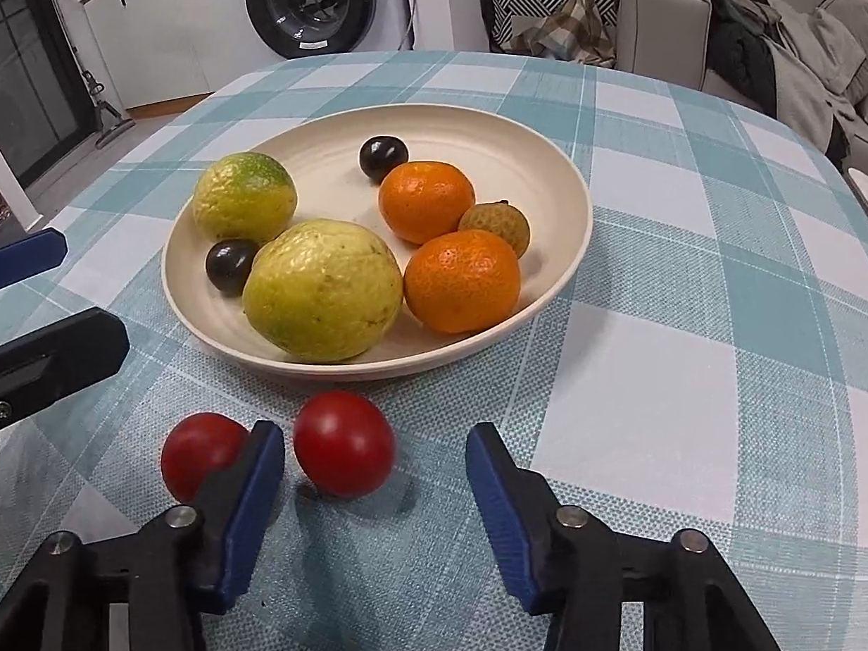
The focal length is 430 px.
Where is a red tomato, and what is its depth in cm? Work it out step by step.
Position in the image: (343, 439)
Endpoints: (319, 394), (368, 493)
Apparent size = √((368 - 319)² + (493 - 394)²) = 110 px
True size ≈ 3.1 cm
Distance = focal length · true size / apparent size = 430 · 3.1 / 110 = 12.1 cm
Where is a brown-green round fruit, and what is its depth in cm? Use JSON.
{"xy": [502, 217], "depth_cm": 15.7}
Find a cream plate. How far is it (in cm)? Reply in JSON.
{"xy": [511, 163], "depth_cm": 21.4}
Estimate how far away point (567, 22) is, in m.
1.14
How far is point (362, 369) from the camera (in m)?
0.12
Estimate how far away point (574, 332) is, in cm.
15.3
